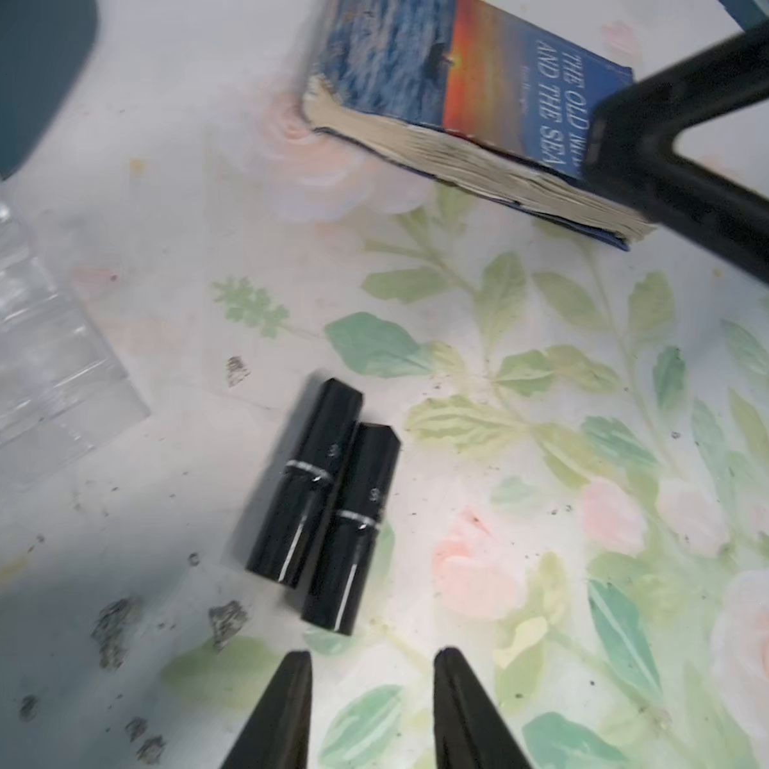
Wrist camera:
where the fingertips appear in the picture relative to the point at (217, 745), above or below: above
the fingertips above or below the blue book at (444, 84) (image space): below
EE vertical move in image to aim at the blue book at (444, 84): up
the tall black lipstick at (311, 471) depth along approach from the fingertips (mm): 74
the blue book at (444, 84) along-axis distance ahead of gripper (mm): 224
